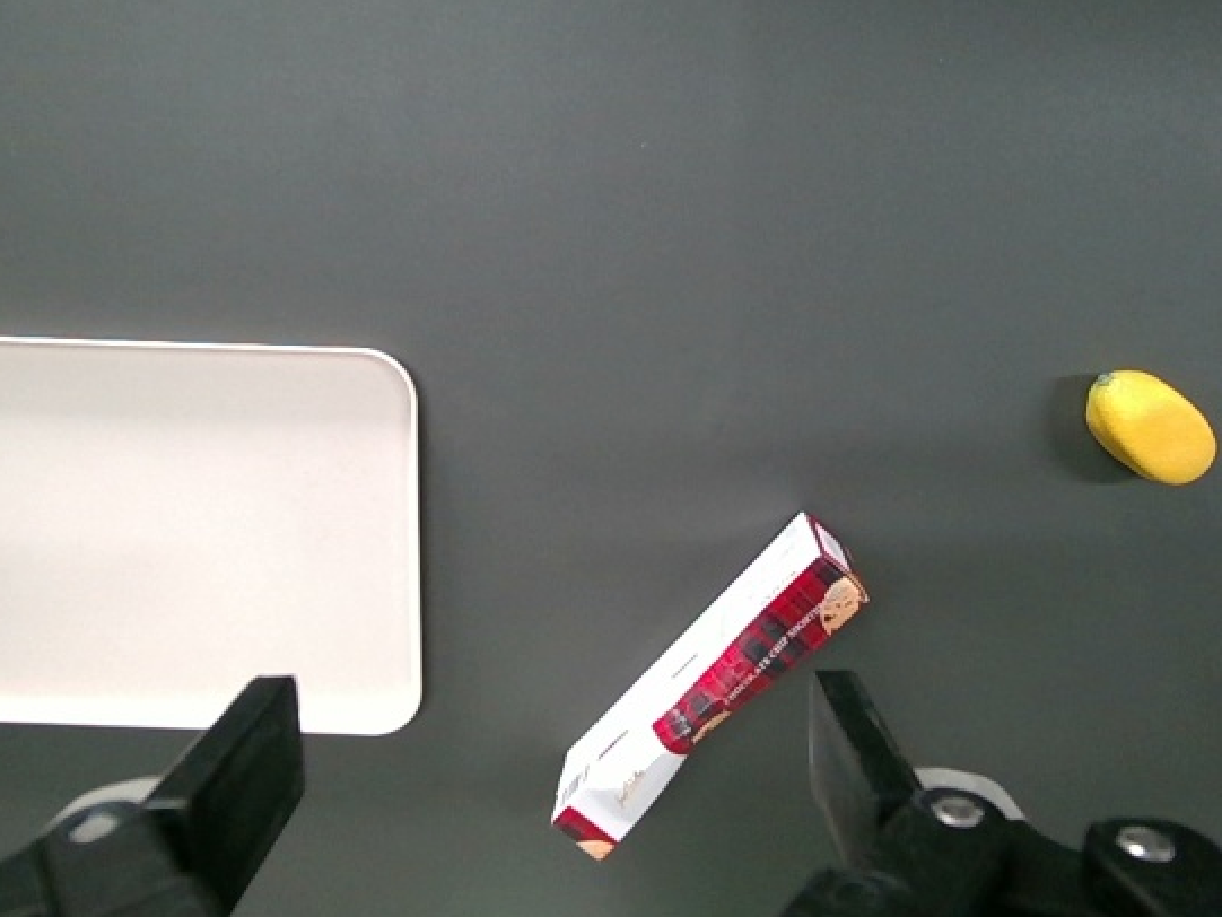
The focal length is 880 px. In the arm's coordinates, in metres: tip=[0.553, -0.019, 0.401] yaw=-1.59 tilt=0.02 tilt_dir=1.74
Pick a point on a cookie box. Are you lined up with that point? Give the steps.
Cookie box: at (717, 685)
Spot straight below the gripper: (603, 373)
Error right in the picture ≈ 0.065 m
Error up in the picture ≈ -0.174 m
Picture right, in the arm's axes = (cos(yaw), sin(yaw)) = (cos(-1.59), sin(-1.59)) = (-0.019, -1.000)
Picture up, in the arm's axes = (-sin(yaw), cos(yaw)) = (1.000, -0.019)
Move = error right × picture right + error up × picture up = 0.065 × (-0.019, -1.000) + (-0.174) × (1.000, -0.019) = (-0.175, -0.062) m
Target = tip + move = (0.553, -0.019) + (-0.175, -0.062) = (0.378, -0.081) m
Distance to move = √((-0.175)² + (-0.062)²) = 0.186 m
Lined up (within 0.02 m)? 0.186 ≥ 0.02, so no
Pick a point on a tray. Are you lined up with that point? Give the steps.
Tray: at (371, 520)
Spot straight below the gripper: (603, 373)
Error right in the picture ≈ -0.149 m
Error up in the picture ≈ -0.093 m
Picture right, in the arm's axes = (cos(yaw), sin(yaw)) = (cos(-1.59), sin(-1.59)) = (-0.019, -1.000)
Picture up, in the arm's axes = (-sin(yaw), cos(yaw)) = (1.000, -0.019)
Move = error right × picture right + error up × picture up = -0.149 × (-0.019, -1.000) + (-0.093) × (1.000, -0.019) = (-0.090, 0.151) m
Target = tip + move = (0.553, -0.019) + (-0.090, 0.151) = (0.463, 0.132) m
Distance to move = √((-0.090)² + 0.151²) = 0.176 m
Lined up (within 0.02 m)? 0.176 ≥ 0.02, so no
